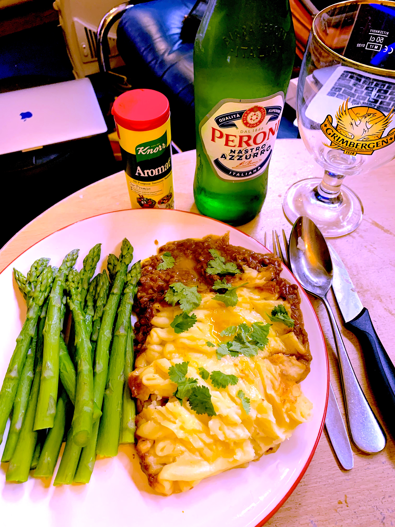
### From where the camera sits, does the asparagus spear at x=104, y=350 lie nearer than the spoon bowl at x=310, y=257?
Yes

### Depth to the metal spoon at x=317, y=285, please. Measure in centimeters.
37.1cm

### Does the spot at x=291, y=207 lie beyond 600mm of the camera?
No

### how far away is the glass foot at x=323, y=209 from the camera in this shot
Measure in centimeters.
44.0cm

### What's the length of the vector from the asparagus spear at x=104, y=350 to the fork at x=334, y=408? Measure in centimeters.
15.9cm

